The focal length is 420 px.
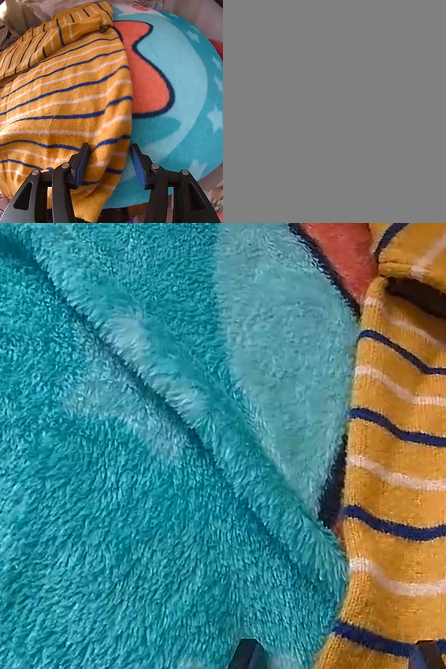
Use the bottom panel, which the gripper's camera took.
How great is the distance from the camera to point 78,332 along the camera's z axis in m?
0.135

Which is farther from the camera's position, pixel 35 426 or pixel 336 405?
pixel 336 405

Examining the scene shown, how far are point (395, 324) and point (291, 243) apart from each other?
0.201 ft

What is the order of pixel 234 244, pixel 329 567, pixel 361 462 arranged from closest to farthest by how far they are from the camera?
pixel 329 567, pixel 361 462, pixel 234 244

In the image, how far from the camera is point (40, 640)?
99mm

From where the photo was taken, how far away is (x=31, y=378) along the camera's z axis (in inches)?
4.89

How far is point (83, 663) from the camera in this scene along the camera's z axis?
9.9 centimetres

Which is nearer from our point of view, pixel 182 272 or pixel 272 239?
pixel 182 272

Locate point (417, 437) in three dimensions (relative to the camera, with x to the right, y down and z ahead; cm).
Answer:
(7.4, -0.5, 14.8)

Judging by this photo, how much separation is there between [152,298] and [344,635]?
0.131 metres

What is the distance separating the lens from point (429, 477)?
0.456 ft

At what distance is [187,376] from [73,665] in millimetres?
87

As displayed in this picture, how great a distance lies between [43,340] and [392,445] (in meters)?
0.130

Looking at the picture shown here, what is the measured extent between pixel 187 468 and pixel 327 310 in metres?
0.093

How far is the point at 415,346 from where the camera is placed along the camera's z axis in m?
0.169

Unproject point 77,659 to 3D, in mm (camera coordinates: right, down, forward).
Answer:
(-44, 54, 99)

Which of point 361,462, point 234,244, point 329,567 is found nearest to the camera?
point 329,567

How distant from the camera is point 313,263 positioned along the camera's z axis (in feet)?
0.581

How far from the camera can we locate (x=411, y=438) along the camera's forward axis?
14.8 centimetres

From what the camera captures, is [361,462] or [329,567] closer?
[329,567]

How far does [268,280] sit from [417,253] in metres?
0.070

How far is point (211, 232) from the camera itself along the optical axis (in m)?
0.167

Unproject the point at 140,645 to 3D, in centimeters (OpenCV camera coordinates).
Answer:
(-2.5, 5.3, 10.5)
